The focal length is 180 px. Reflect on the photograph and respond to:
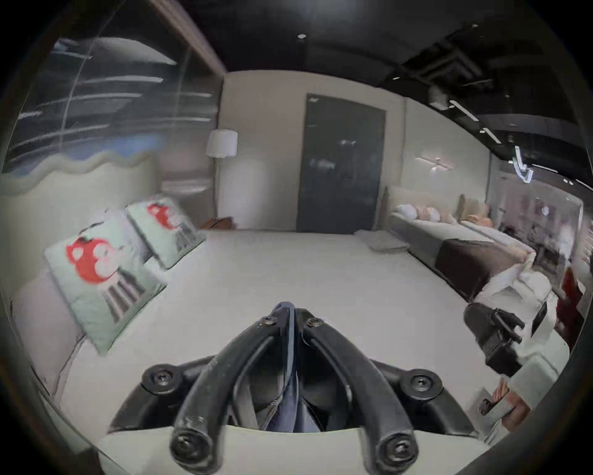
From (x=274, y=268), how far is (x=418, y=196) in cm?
314.0

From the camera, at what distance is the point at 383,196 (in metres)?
2.857

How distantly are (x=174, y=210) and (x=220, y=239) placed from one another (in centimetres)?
36.9

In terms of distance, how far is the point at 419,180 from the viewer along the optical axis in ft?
9.207

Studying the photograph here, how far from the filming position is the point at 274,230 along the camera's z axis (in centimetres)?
294.6

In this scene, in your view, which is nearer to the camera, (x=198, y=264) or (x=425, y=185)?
(x=198, y=264)

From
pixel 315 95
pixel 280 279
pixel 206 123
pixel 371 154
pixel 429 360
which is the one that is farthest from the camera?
pixel 371 154

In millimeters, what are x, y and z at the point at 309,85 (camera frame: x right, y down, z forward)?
(207, -2460, 2143)

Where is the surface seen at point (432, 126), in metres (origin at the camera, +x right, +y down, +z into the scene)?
(2.791, -2.281, 2.398)

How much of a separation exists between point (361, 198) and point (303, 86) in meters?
2.156

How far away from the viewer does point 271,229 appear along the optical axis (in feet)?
9.626

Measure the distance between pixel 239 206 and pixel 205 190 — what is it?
67.7 centimetres

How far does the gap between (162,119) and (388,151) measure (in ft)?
10.735

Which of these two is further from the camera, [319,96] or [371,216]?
[371,216]

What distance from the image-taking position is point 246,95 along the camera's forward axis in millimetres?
2135

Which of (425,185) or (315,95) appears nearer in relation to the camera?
(315,95)

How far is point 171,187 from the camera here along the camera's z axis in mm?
1416

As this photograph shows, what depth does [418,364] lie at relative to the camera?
0.338 m

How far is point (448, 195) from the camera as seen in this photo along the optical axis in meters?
2.927

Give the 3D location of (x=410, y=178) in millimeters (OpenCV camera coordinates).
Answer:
(2177, -1117, 2785)

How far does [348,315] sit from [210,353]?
1.516 feet

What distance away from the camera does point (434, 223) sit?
2264mm

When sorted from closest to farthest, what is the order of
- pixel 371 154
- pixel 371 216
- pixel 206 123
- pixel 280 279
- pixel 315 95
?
pixel 280 279
pixel 206 123
pixel 315 95
pixel 371 154
pixel 371 216
